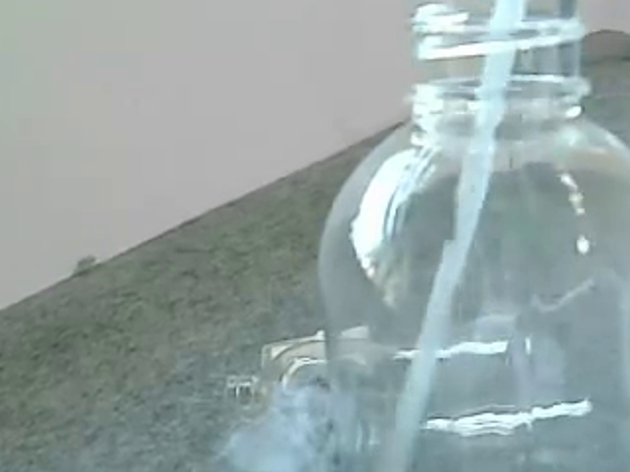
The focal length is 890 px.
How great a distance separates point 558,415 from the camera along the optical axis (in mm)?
107

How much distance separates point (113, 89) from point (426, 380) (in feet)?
1.407

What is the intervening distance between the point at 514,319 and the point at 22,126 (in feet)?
1.385

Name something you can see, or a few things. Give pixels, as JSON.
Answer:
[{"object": "clear bottle", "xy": [504, 343]}]

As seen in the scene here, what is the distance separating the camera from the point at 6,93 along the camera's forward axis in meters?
0.476

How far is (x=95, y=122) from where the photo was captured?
50.8 cm

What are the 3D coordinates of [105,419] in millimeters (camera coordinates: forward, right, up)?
(382, -89, -78)

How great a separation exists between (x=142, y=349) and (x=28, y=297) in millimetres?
105

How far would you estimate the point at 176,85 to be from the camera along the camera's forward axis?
53.1 centimetres

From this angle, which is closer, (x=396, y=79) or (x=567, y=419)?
(x=567, y=419)

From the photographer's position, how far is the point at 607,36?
0.731m

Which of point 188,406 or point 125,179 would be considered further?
point 125,179

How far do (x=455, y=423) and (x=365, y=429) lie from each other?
1.2 centimetres

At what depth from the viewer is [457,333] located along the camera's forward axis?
4.27 inches

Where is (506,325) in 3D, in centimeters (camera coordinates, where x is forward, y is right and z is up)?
(10.7, 2.3, -1.1)

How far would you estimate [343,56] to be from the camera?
0.599m

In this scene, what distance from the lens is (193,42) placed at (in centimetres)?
53.2

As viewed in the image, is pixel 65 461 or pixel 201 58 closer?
pixel 65 461
